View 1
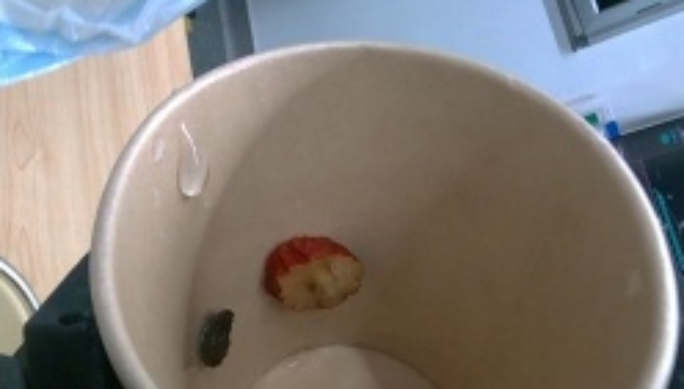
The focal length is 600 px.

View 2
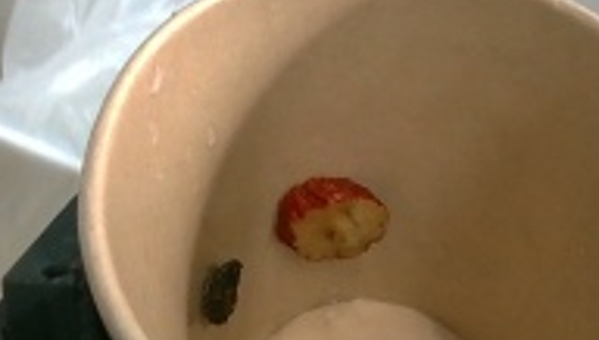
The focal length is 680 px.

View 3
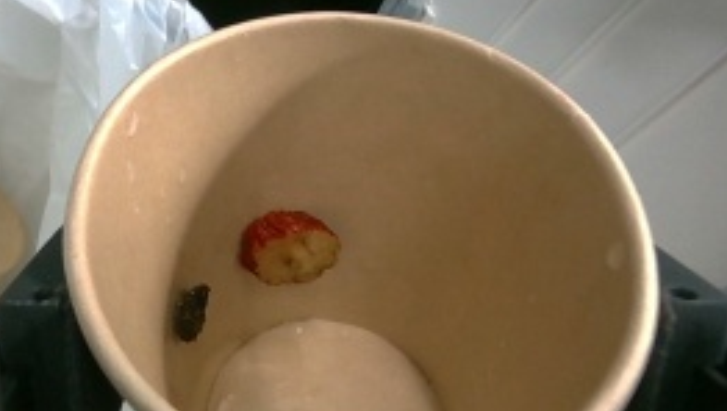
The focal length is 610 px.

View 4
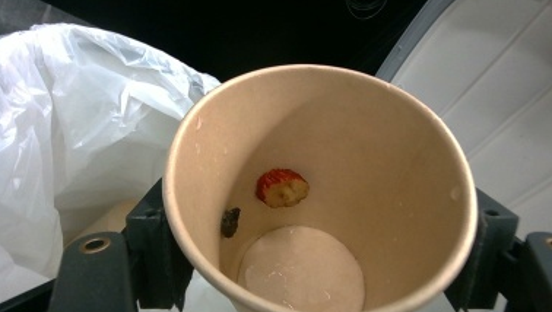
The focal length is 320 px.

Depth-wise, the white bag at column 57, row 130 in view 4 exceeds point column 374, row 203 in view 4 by two inches.
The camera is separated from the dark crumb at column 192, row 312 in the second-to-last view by five inches.
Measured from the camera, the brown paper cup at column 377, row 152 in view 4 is four inches away.
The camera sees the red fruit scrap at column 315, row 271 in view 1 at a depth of five inches.
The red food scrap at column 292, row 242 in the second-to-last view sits five inches from the camera.
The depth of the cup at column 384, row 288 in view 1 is six inches.
